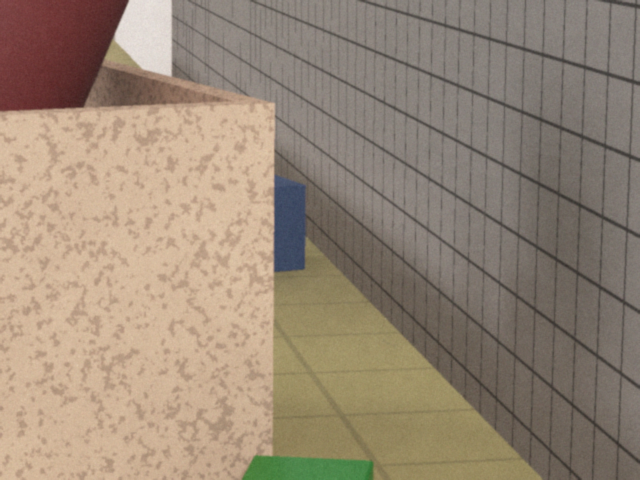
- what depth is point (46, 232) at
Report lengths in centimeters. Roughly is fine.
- approximately 46 centimetres
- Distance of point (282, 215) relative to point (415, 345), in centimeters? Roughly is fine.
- approximately 24 centimetres
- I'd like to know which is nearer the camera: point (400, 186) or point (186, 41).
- point (400, 186)
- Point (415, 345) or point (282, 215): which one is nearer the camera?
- point (282, 215)
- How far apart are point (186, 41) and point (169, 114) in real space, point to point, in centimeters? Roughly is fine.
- approximately 168 centimetres
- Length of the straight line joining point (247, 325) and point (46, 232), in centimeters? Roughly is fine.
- approximately 6 centimetres
